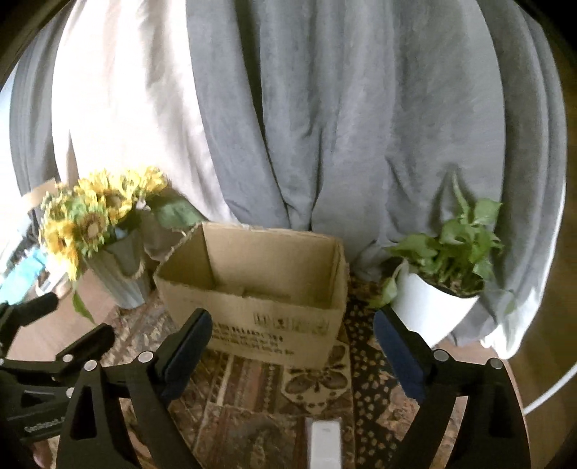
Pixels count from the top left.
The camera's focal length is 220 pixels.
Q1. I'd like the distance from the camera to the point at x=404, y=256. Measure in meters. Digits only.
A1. 0.261

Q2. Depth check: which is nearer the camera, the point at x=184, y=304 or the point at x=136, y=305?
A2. point at x=184, y=304

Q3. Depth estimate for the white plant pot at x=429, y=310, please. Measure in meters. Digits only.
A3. 0.245

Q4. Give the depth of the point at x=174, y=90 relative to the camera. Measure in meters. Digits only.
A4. 0.292

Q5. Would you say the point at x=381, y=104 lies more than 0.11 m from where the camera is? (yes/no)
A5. Yes.

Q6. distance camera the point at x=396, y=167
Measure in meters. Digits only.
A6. 0.350

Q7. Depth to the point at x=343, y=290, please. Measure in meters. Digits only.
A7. 0.235

